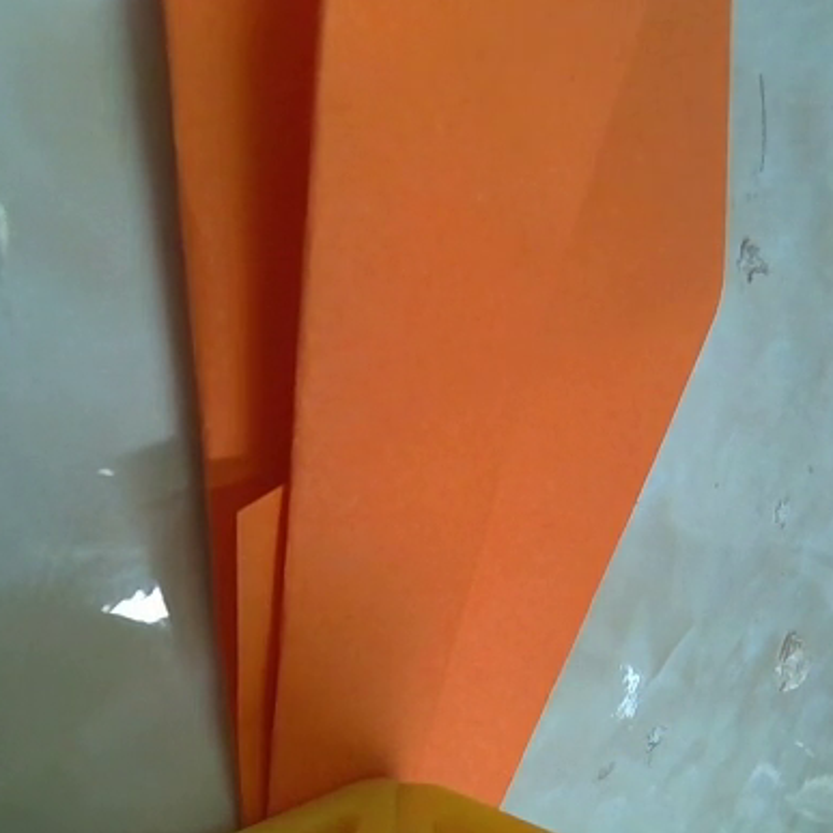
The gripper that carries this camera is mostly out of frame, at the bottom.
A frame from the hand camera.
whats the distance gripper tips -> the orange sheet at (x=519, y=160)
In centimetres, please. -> 7.0
